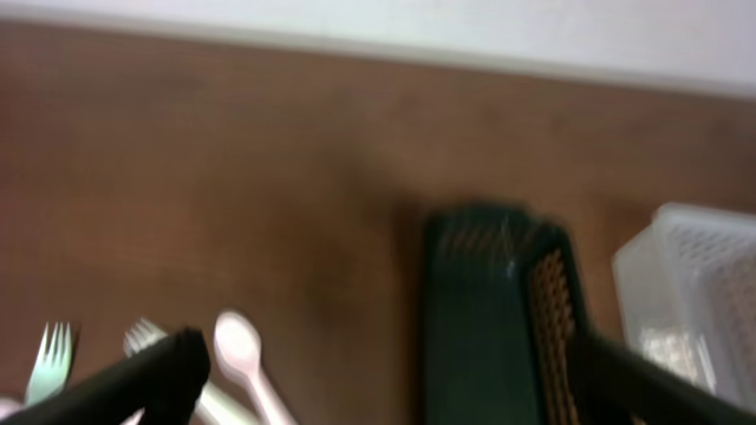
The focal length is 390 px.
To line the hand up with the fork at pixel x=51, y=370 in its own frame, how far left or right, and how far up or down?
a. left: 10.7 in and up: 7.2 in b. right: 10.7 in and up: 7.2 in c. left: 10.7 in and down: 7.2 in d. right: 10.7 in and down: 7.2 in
c

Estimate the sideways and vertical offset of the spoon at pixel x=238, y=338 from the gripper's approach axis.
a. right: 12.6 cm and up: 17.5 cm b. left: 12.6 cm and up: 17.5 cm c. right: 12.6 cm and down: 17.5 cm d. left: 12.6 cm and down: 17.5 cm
d

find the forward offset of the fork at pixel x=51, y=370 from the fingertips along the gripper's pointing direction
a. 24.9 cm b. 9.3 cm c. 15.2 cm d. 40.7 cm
c

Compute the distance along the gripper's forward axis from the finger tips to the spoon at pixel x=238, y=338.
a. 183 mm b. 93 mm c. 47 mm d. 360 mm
a

